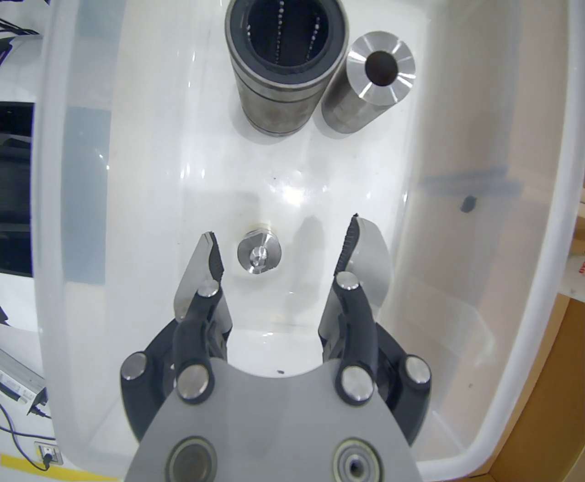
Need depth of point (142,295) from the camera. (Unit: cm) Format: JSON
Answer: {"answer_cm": 16.6}
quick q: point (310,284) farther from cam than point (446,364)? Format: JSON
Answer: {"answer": true}
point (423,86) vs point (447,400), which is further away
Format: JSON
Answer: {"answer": "point (423,86)"}
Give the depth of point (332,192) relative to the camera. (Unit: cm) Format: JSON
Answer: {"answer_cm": 16.7}
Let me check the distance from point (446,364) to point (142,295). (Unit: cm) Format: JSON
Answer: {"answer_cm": 21.3}
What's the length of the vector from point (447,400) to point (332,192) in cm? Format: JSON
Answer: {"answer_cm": 15.0}
